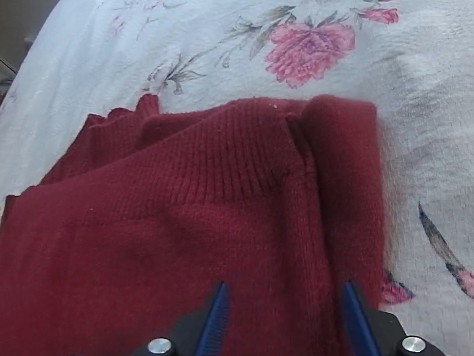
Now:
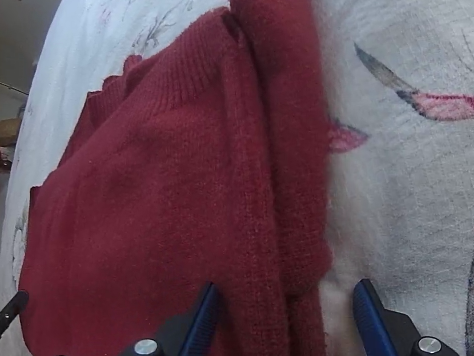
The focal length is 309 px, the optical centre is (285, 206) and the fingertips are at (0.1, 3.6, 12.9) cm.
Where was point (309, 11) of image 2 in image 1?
[375, 142]
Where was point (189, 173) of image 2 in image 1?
[236, 290]
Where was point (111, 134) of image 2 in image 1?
[122, 188]
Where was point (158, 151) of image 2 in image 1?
[198, 251]
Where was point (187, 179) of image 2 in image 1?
[233, 296]
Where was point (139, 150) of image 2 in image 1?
[165, 232]
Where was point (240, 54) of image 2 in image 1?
[308, 181]
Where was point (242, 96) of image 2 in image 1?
[311, 235]
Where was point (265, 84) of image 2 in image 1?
[330, 225]
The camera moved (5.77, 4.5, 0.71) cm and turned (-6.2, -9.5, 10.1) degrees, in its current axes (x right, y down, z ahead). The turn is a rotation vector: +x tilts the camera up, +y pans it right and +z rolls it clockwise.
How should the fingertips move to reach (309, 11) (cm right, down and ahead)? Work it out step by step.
Match in image 1: (375, 142)
Lens distortion: significant, but it mostly cancels in the depth
Corrected for the turn = (375, 142) rotated by (6.2, 9.5, -10.1) degrees = (420, 80)
Parallax in x = 420 - 309 = 111 px
Pixels from centre = 420 - 285 = 135 px
Depth = (focal length × move right - pixels from centre × move ahead) / parallax = (309 × 5.77 - 135 × 0.71) / 111 = (1782.93 - 95.85) / 111 = 1687.08 / 111 = 15.2 cm
Right of the camera ≈ 1.3 cm
Down from the camera ≈ -11.3 cm
Offset = (right, down, depth) - fingertips = (1.3, -11.3, 15.2) - (0.1, 3.6, 12.9) = (1.2, -14.9, 2.3) cm
Is that point where the fingertips would close? no
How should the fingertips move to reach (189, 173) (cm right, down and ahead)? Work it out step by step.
Match in image 1: (236, 290)
Lens distortion: small
Corrected for the turn = (236, 290) rotated by (6.2, 9.5, -10.1) degrees = (300, 257)
Parallax in x = 300 - 189 = 111 px
Pixels from centre = 300 - 285 = 15 px
Depth = (focal length × move right - pixels from centre × move ahead) / parallax = (309 × 5.77 - 15 × 0.71) / 111 = (1782.93 - 10.65) / 111 = 1772.28 / 111 = 16.0 cm
Right of the camera ≈ -5.2 cm
Down from the camera ≈ -1.8 cm
Offset = (right, down, depth) - fingertips = (-5.2, -1.8, 16.0) - (0.1, 3.6, 12.9) = (-5.3, -5.4, 3.1) cm
Is that point where the fingertips would close? no
